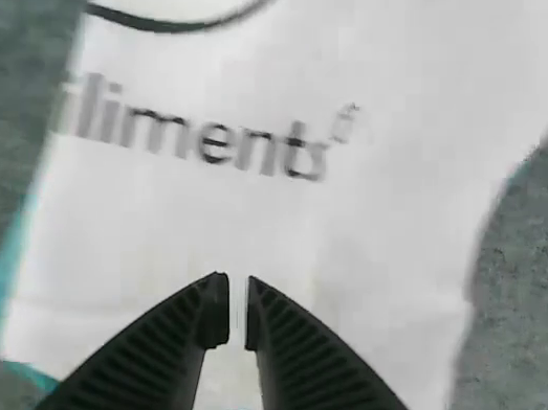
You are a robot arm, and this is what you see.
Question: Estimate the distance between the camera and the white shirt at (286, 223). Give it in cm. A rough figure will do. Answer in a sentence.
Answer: It's about 19 centimeters away.

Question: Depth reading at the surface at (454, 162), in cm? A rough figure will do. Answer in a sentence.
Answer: I'd say 20 centimeters.

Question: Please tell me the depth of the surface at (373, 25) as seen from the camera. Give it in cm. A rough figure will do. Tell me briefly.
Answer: 19 centimeters, roughly.

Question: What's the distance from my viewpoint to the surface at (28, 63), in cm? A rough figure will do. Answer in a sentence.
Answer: It's about 17 centimeters away.

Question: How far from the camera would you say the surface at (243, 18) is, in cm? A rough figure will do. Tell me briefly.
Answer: Roughly 18 centimeters from the viewpoint.

